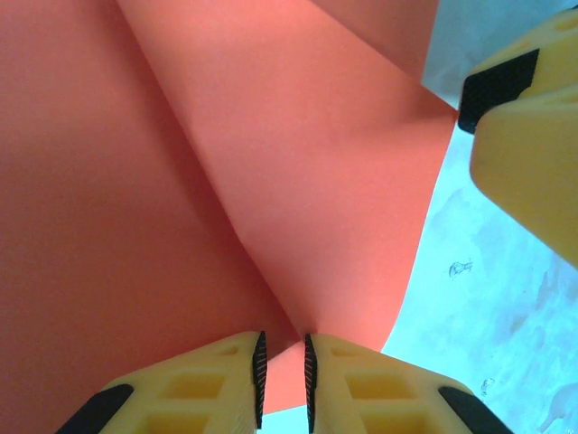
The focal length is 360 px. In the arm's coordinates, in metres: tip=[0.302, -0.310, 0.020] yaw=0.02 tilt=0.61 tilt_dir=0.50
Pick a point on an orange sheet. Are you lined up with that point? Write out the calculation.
Orange sheet: at (133, 266)
Going straight down, the gripper lands at: (282, 346)
Gap right in the picture ~ -0.035 m
Gap up in the picture ~ 0.028 m
Picture right, in the arm's axes = (cos(yaw), sin(yaw)) = (cos(0.02), sin(0.02)) = (1.000, 0.020)
Picture up, in the arm's axes = (-sin(yaw), cos(yaw)) = (-0.020, 1.000)
Move = gap right * picture right + gap up * picture up = -0.035 * (1.000, 0.020) + 0.028 * (-0.020, 1.000) = (-0.036, 0.027) m
Target = tip + move = (0.302, -0.310) + (-0.036, 0.027) = (0.266, -0.283) m
Length of the move = sqrt((-0.036)**2 + 0.027**2) = 0.045 m
Lined up (within 0.02 m)? 0.045 >= 0.02, so no
